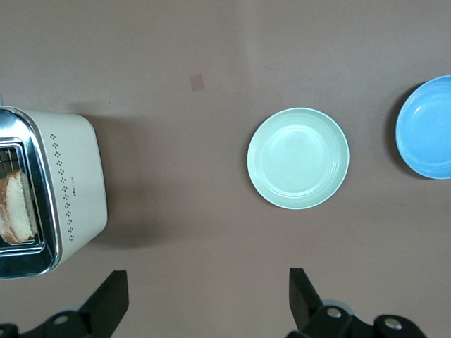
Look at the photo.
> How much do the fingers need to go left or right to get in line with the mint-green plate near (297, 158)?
right by 6 inches
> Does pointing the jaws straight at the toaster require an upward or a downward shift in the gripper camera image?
up
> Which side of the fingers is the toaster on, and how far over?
left by 9 inches
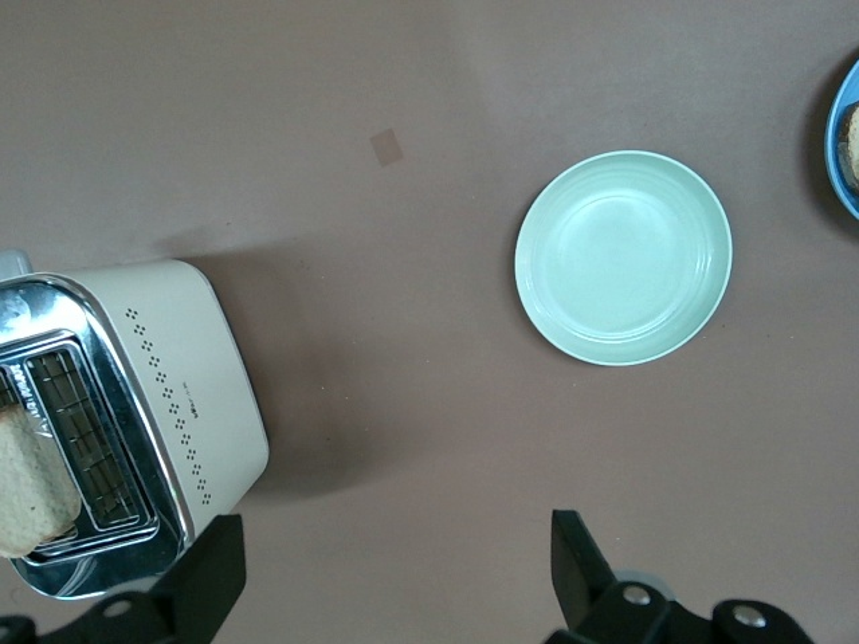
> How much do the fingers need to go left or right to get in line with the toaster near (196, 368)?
left by 8 inches
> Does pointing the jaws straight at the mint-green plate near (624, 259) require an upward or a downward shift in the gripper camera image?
up
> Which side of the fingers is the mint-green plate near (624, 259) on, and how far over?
right by 8 inches
